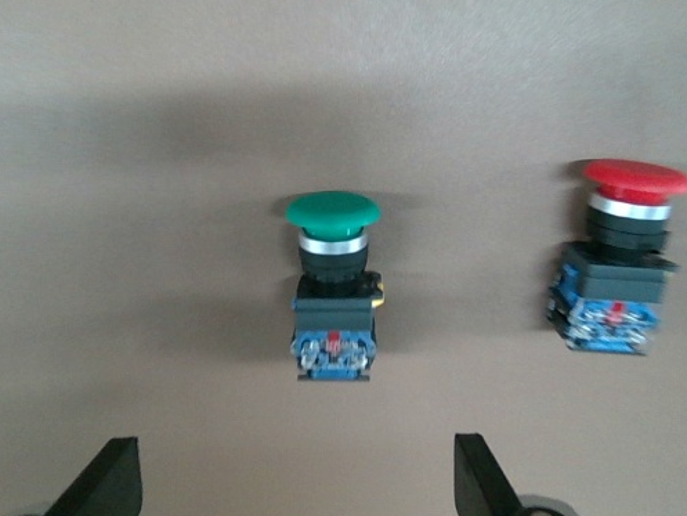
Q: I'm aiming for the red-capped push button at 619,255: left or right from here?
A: right
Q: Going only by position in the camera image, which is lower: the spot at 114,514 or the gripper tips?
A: the spot at 114,514
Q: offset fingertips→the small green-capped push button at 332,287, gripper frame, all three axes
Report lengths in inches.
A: right by 0.5 inches, up by 1.5 inches and forward by 2.5 inches
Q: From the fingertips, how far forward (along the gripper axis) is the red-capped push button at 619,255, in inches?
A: 2.2 inches
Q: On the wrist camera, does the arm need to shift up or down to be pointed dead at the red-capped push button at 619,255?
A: up
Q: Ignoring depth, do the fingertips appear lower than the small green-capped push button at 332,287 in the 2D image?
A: yes
